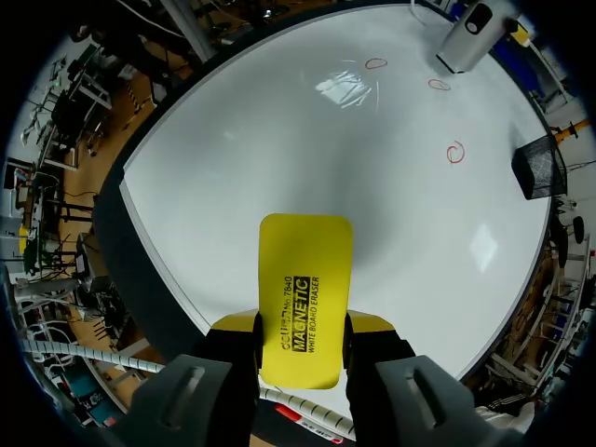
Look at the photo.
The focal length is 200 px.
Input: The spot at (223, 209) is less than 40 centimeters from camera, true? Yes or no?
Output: Yes.
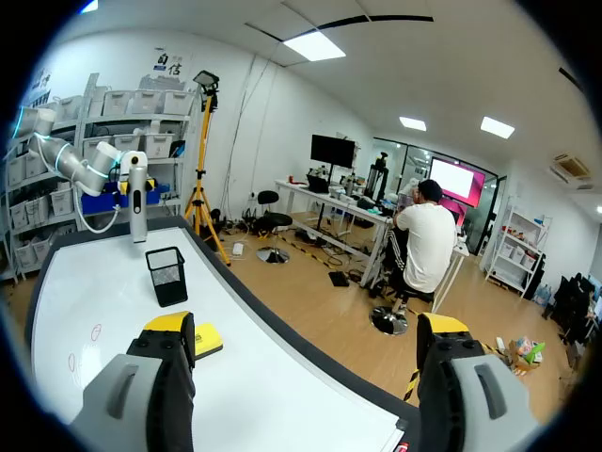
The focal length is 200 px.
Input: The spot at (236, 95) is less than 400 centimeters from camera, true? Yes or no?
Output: Yes.
